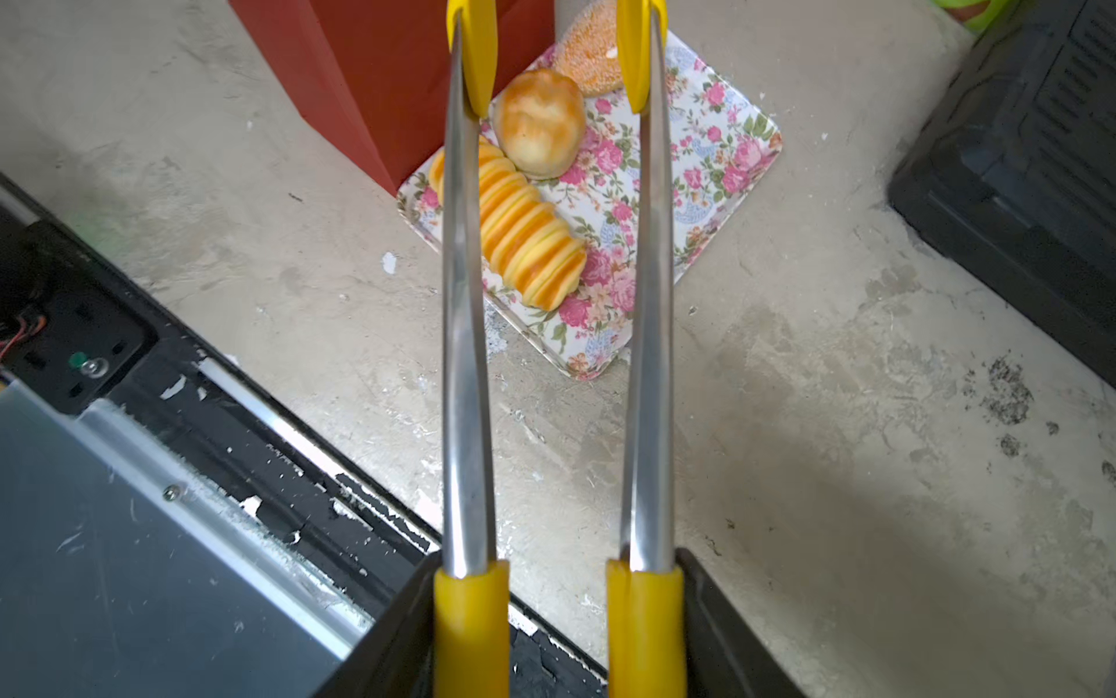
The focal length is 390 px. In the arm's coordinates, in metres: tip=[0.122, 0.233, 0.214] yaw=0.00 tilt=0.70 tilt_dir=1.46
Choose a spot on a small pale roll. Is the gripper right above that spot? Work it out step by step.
Small pale roll: at (532, 250)
Going straight down, the gripper lands at: (532, 487)
Gap right in the picture ≈ -0.005 m
Gap up in the picture ≈ 0.157 m
Picture right, in the arm's axes = (cos(yaw), sin(yaw)) = (cos(0.00), sin(0.00)) = (1.000, 0.000)
Picture up, in the arm's axes = (-sin(yaw), cos(yaw)) = (0.000, 1.000)
Move = gap right × picture right + gap up × picture up = -0.005 × (1.000, 0.000) + 0.157 × (0.000, 1.000) = (-0.005, 0.157) m
New position = tip + move = (0.122, 0.233) + (-0.005, 0.157) = (0.117, 0.390) m
Distance to move = √((-0.005)² + 0.157²) = 0.157 m
Lined up (within 0.02 m)? 0.157 ≥ 0.02, so no
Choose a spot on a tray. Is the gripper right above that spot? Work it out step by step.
Tray: at (726, 141)
Going straight down, the gripper lands at: (532, 487)
Gap right in the picture ≈ 0.175 m
Gap up in the picture ≈ 0.289 m
Picture right, in the arm's axes = (cos(yaw), sin(yaw)) = (cos(0.00), sin(0.00)) = (1.000, 0.000)
Picture up, in the arm's axes = (-sin(yaw), cos(yaw)) = (0.000, 1.000)
Move = gap right × picture right + gap up × picture up = 0.175 × (1.000, 0.000) + 0.289 × (0.000, 1.000) = (0.175, 0.289) m
New position = tip + move = (0.122, 0.233) + (0.175, 0.289) = (0.297, 0.522) m
Distance to move = √(0.175² + 0.289²) = 0.338 m
Lined up (within 0.02 m)? 0.338 ≥ 0.02, so no
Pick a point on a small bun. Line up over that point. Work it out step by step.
Small bun: at (540, 107)
Going straight down, the gripper lands at: (532, 487)
Gap right in the picture ≈ -0.002 m
Gap up in the picture ≈ 0.264 m
Picture right, in the arm's axes = (cos(yaw), sin(yaw)) = (cos(0.00), sin(0.00)) = (1.000, 0.000)
Picture up, in the arm's axes = (-sin(yaw), cos(yaw)) = (0.000, 1.000)
Move = gap right × picture right + gap up × picture up = -0.002 × (1.000, 0.000) + 0.264 × (0.000, 1.000) = (-0.002, 0.264) m
New position = tip + move = (0.122, 0.233) + (-0.002, 0.264) = (0.120, 0.497) m
Distance to move = √((-0.002)² + 0.264²) = 0.264 m
Lined up before the move (within 0.02 m)? 0.264 ≥ 0.02, so no
